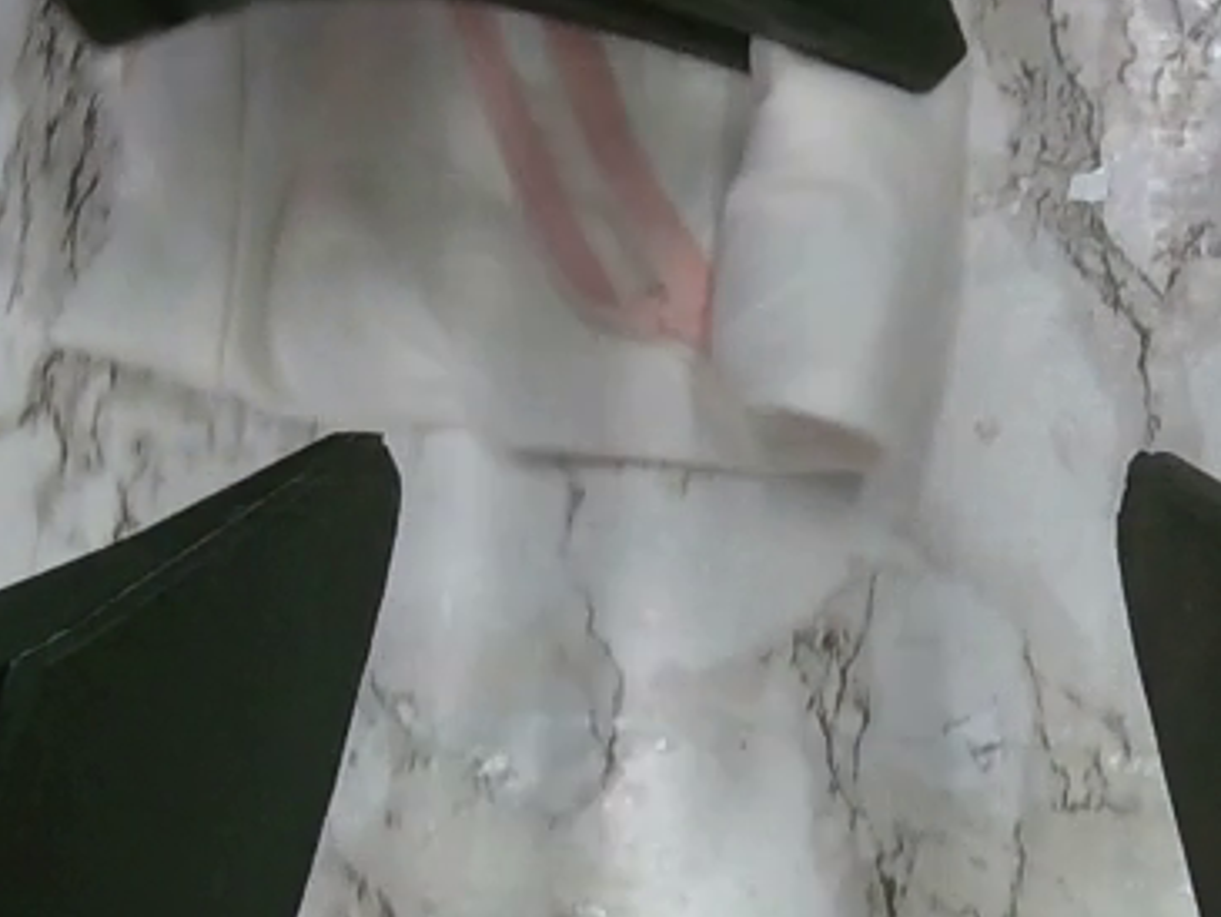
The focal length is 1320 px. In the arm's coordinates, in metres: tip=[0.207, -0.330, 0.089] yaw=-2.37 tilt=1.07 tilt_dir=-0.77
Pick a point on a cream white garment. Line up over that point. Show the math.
Cream white garment: at (366, 175)
Going straight down, the gripper lands at: (775, 517)
Error right in the image ~ -0.072 m
Error up in the image ~ 0.059 m
Image right, in the arm's axes = (cos(yaw), sin(yaw)) = (cos(-2.37), sin(-2.37)) = (-0.717, -0.697)
Image up, in the arm's axes = (-sin(yaw), cos(yaw)) = (0.697, -0.717)
Move = error right * image right + error up * image up = -0.072 * (-0.717, -0.697) + 0.059 * (0.697, -0.717) = (0.093, 0.008) m
Goal = tip + move = (0.207, -0.330) + (0.093, 0.008) = (0.300, -0.322) m
Length of the move = sqrt(0.093**2 + 0.008**2) = 0.093 m
Already lined up (within 0.02 m)? 0.093 >= 0.02, so no
